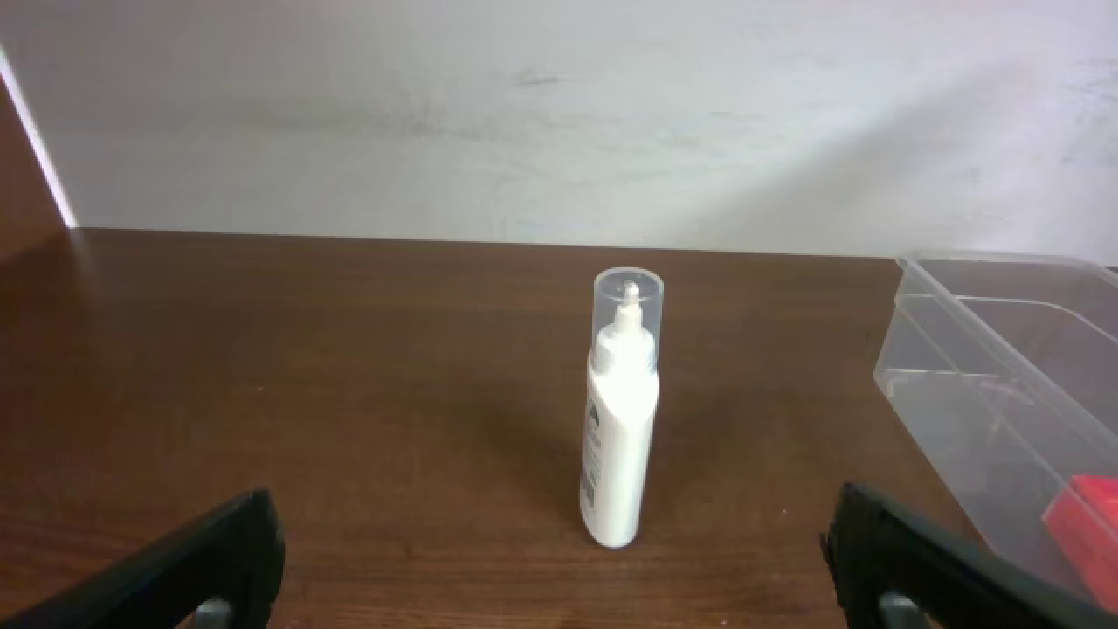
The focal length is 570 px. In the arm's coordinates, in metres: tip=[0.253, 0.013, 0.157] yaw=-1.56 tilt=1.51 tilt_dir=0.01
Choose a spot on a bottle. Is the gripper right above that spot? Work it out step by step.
Bottle: pixel (622, 381)
Spot straight below the gripper: below the image
Gap right in the image ≈ 0.029 m
Gap up in the image ≈ 0.133 m
Image right, in the arm's axes = (cos(yaw), sin(yaw)) = (cos(-1.56), sin(-1.56)) = (0.011, -1.000)
Image up, in the arm's axes = (-sin(yaw), cos(yaw)) = (1.000, 0.011)
Move = gap right * image right + gap up * image up = 0.029 * (0.011, -1.000) + 0.133 * (1.000, 0.011) = (0.133, -0.028) m
Goal = tip + move = (0.253, 0.013) + (0.133, -0.028) = (0.386, -0.015) m
Distance to move = sqrt(0.133^2 + (-0.028)^2) = 0.136 m
Lined up (within 0.02 m)? 0.136 >= 0.02, so no
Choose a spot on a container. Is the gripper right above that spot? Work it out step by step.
Container: pixel (996, 374)
Spot straight below the gripper: below the image
Gap right in the image ≈ 0.228 m
Gap up in the image ≈ 0.172 m
Image right, in the arm's axes = (cos(yaw), sin(yaw)) = (cos(-1.56), sin(-1.56)) = (0.011, -1.000)
Image up, in the arm's axes = (-sin(yaw), cos(yaw)) = (1.000, 0.011)
Move = gap right * image right + gap up * image up = 0.228 * (0.011, -1.000) + 0.172 * (1.000, 0.011) = (0.175, -0.226) m
Goal = tip + move = (0.253, 0.013) + (0.175, -0.226) = (0.428, -0.213) m
Distance to move = sqrt(0.175^2 + (-0.226)^2) = 0.286 m
Lined up (within 0.02 m)? 0.286 >= 0.02, so no
